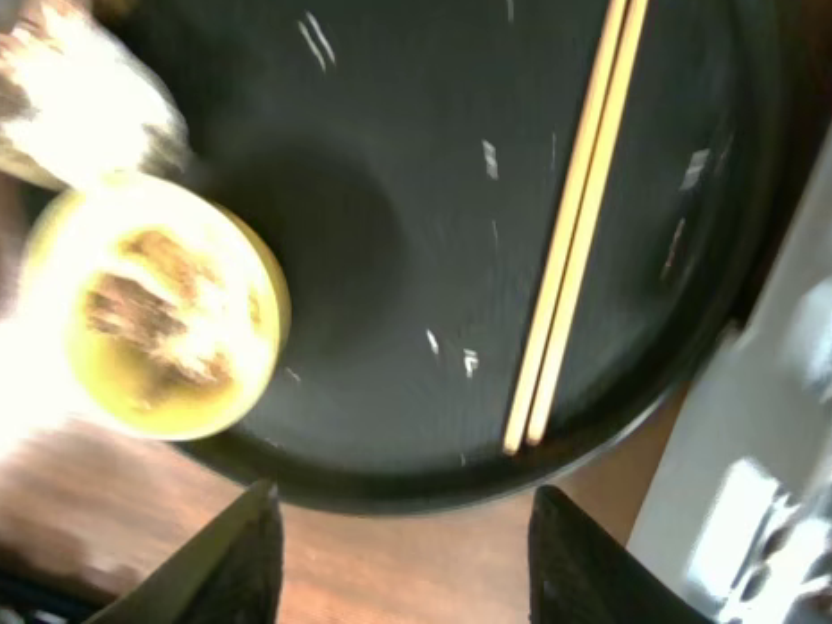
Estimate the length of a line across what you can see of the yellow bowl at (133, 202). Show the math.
Physical span ~ 11.7 cm
Edge pixels: (73, 372), (244, 226)
Span in the image = sqrt((244 - 73)**2 + (372 - 226)**2) = 225 px
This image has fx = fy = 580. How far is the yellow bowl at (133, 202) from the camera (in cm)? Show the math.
Depth = focal length * physical span / span in the image = 580 * 11.7 / 225 = 30.2 cm
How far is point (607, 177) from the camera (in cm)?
28.1
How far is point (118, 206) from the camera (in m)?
0.293
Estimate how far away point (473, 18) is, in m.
0.282
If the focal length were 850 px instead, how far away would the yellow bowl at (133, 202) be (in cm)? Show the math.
Depth = focal length * physical span / span in the image = 850 * 11.7 / 225 = 44.2 cm
